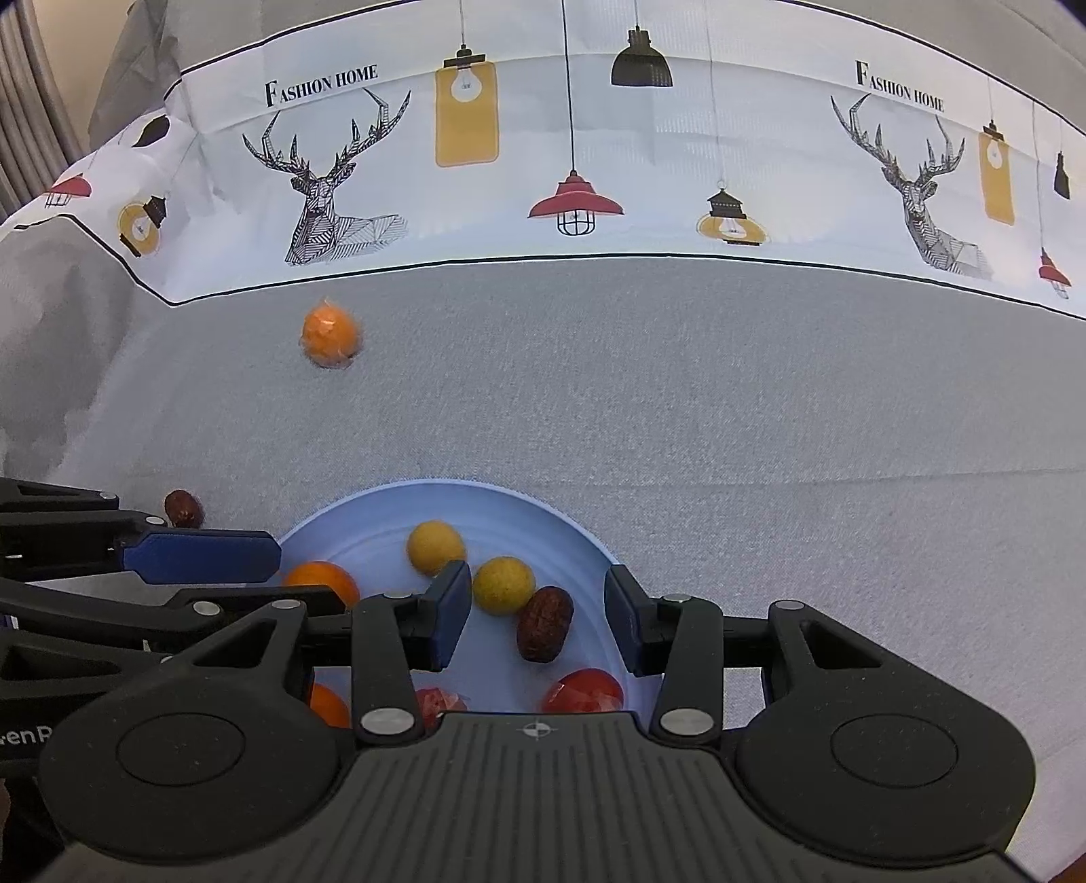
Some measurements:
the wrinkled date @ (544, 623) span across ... 2.1 cm
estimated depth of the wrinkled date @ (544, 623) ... 19.0 cm
